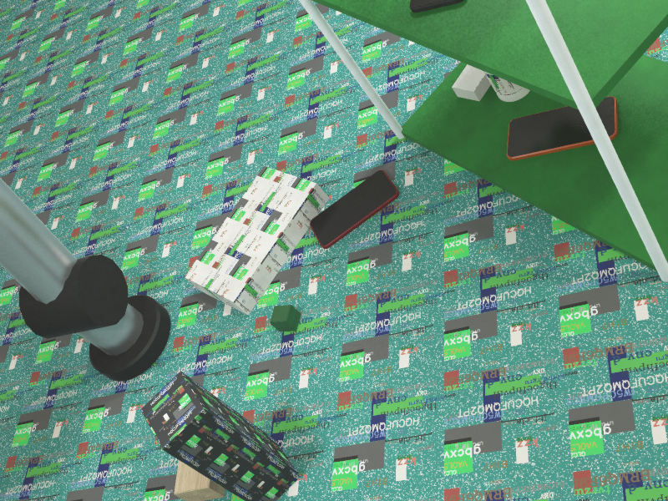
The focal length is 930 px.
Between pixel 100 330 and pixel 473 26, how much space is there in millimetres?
740

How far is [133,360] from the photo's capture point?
144.7cm

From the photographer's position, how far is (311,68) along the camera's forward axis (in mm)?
1688

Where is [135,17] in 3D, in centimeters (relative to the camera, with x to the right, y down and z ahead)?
(-45.3, -53.2, 213.5)

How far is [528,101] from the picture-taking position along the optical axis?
1354 millimetres

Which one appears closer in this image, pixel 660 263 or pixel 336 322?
pixel 660 263

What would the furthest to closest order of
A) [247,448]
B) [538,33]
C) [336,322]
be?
[336,322], [247,448], [538,33]

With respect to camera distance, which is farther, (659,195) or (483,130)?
(483,130)

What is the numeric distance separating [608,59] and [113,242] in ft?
3.46

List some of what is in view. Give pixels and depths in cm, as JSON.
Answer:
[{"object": "block", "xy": [285, 318], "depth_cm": 133.9}, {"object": "box", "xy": [218, 441], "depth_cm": 110.2}, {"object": "phone", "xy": [557, 130], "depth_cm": 128.6}]

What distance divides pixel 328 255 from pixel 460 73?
1.170 feet

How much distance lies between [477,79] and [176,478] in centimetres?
72.1

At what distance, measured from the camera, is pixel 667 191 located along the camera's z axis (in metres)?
1.15

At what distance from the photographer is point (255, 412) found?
1311 millimetres

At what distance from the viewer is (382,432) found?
1186 millimetres

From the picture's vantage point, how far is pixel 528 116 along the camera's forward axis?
1.33 metres

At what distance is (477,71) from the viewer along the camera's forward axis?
1.41 metres

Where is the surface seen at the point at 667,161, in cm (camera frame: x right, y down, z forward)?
(42.1, -11.2, 117.7)
